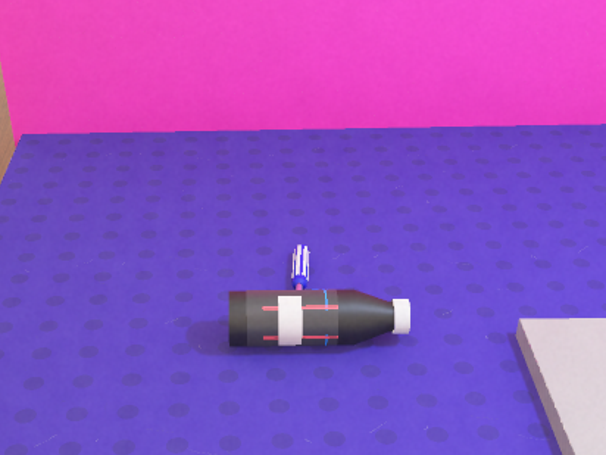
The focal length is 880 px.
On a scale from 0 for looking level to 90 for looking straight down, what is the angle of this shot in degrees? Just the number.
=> 30
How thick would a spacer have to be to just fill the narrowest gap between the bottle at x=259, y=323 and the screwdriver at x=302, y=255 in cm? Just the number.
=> 0.9
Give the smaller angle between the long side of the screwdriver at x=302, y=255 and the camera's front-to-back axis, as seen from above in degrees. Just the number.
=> 1
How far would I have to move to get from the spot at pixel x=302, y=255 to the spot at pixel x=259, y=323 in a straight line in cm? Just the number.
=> 14.7
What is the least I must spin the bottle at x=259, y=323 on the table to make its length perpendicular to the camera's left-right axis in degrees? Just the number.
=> 86
